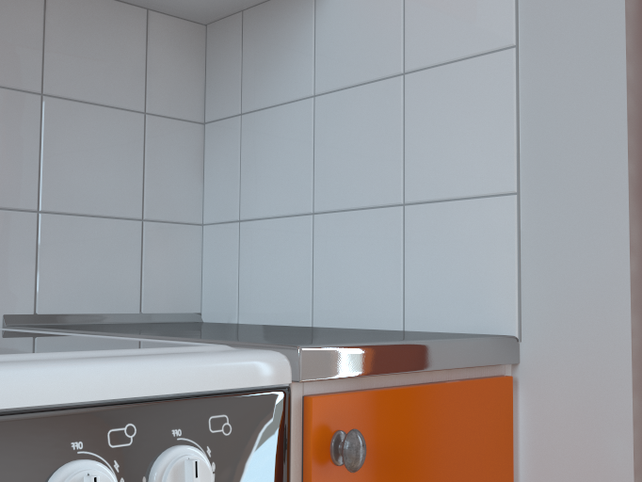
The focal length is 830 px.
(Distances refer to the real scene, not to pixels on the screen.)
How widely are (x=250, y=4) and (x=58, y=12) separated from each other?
32 centimetres

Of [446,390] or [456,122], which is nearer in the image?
[446,390]

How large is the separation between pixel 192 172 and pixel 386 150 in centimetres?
45

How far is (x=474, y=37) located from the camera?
1.09 m

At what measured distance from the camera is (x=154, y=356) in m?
0.69

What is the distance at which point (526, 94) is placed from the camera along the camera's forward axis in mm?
1036

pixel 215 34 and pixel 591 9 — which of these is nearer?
pixel 591 9

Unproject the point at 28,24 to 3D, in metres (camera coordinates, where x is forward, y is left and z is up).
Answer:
(1.31, 0.46, 0.34)

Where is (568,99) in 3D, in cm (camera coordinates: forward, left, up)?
(99, -30, 17)

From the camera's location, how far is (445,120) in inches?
44.2

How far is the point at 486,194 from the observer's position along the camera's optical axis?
107 cm

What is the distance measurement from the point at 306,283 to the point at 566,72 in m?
0.52

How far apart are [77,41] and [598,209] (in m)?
0.88

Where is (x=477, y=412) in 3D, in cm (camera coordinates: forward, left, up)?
(96, -18, -20)

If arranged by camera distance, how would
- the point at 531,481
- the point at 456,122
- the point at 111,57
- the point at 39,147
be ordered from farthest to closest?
the point at 111,57 > the point at 39,147 > the point at 456,122 > the point at 531,481

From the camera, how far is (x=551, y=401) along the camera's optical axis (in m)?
0.99

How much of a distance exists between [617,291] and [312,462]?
1.33ft

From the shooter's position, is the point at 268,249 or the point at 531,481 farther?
the point at 268,249

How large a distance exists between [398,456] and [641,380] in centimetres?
30

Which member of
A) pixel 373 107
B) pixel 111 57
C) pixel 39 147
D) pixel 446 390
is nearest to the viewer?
pixel 446 390

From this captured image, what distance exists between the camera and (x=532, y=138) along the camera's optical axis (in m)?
1.03

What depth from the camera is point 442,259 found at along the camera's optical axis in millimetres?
1113

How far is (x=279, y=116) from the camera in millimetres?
1377
